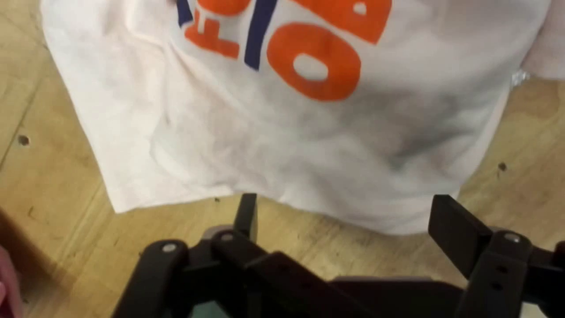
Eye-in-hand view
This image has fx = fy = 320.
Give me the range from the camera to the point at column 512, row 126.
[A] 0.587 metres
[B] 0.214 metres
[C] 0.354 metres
[B]

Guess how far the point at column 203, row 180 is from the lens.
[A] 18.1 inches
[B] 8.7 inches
[B]

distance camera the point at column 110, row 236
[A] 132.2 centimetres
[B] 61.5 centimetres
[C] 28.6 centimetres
[C]

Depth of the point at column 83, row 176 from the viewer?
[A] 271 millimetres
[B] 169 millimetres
[A]

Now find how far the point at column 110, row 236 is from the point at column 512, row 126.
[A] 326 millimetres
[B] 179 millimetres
[A]

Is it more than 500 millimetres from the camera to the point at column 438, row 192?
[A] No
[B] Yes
[A]

